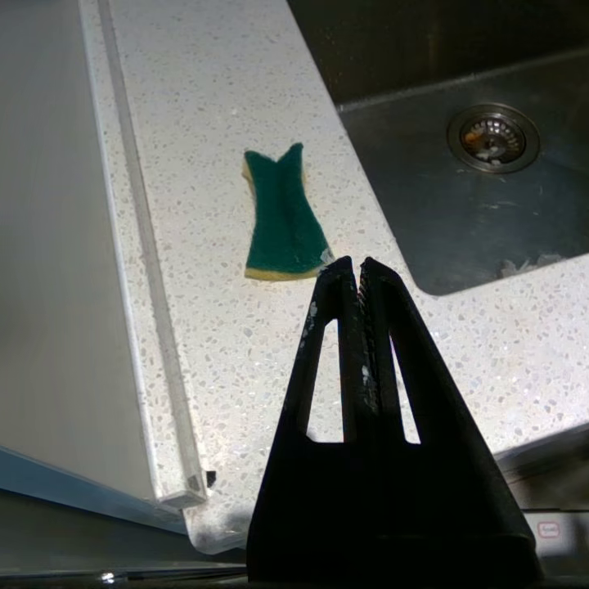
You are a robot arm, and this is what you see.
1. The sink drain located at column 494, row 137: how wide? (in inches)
4.6in.
